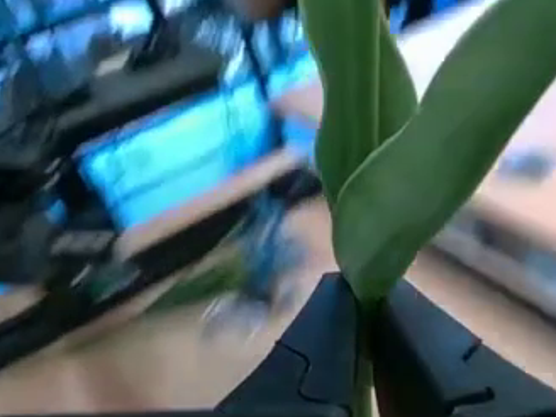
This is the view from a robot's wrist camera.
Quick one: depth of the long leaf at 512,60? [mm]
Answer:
roughly 86mm
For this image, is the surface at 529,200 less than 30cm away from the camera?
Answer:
no
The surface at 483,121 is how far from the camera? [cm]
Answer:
roughly 8.9cm
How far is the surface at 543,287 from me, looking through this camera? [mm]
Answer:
roughly 516mm
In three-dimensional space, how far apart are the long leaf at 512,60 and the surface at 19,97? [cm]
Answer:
roughly 115.0cm
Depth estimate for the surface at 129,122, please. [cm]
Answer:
roughly 104.3cm
